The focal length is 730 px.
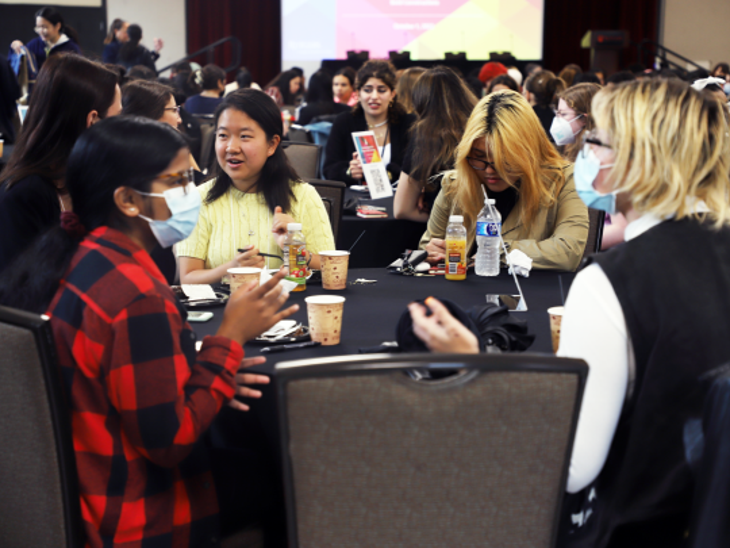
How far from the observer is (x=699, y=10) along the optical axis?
13.8m

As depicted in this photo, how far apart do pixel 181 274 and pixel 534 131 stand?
4.39 ft

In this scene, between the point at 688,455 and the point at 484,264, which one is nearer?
the point at 688,455

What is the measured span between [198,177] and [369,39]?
8803 mm

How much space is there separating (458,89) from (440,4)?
962 cm

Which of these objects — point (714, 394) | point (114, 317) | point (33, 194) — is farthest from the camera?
point (33, 194)

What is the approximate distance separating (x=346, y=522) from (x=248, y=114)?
5.95 feet

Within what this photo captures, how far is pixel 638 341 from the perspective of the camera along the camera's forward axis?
116cm

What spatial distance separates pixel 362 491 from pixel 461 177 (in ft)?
5.79

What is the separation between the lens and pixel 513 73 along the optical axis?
9.24m

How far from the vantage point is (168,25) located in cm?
1330

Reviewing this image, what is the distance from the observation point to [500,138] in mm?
2516

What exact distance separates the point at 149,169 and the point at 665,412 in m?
1.01

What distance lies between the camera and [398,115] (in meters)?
4.69

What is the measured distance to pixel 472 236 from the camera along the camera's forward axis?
2.68 metres

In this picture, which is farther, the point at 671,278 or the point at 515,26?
the point at 515,26

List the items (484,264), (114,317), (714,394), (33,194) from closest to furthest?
1. (714,394)
2. (114,317)
3. (33,194)
4. (484,264)

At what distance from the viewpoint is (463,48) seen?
12.8 m

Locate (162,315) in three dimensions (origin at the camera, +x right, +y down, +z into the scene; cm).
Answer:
(-35, 7, 126)

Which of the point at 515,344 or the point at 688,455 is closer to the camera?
the point at 688,455

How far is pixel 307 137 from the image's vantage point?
6.14m

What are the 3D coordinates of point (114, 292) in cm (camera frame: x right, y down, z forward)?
(-43, 3, 125)

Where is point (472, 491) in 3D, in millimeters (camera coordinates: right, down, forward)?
(157, 317, 1061)
